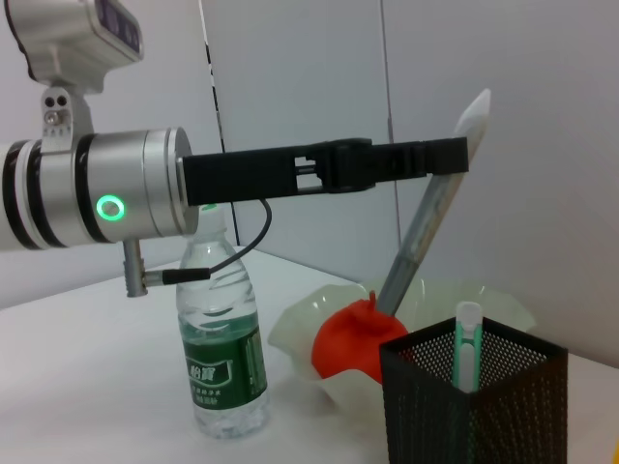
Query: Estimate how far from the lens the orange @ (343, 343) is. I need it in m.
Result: Approx. 0.482m
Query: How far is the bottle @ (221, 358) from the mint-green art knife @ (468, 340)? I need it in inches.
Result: Approx. 7.2in
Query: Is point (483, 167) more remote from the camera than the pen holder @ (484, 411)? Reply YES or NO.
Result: YES
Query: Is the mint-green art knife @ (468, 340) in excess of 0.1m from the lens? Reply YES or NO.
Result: YES
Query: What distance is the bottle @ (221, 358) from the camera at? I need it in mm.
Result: Approx. 434mm
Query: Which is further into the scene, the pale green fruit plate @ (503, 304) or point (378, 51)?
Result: Point (378, 51)
